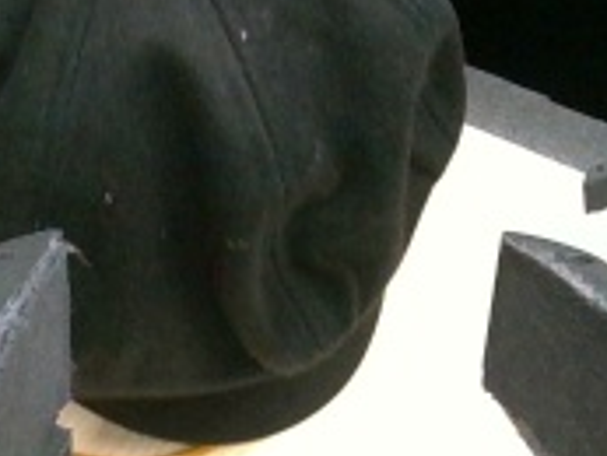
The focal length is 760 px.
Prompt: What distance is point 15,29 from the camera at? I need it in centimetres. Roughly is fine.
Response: 17

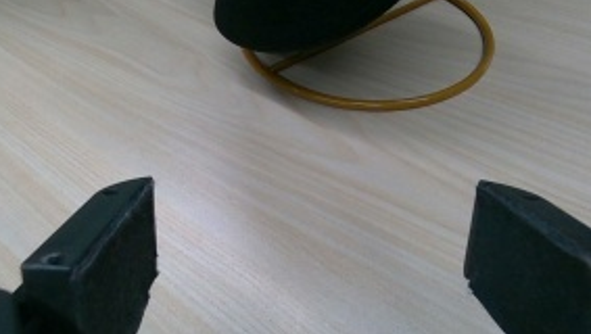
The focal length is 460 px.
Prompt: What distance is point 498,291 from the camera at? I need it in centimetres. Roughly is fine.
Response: 9

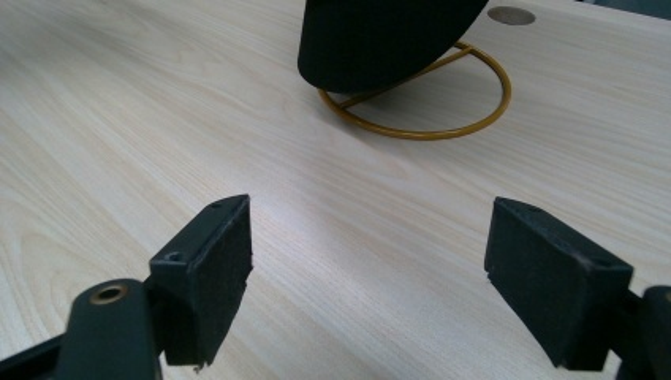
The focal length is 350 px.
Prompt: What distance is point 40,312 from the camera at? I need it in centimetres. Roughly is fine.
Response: 16

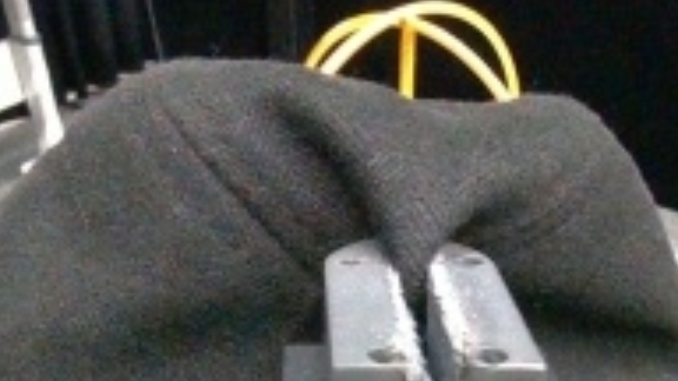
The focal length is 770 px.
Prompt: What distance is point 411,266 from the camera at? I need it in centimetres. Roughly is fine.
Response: 10

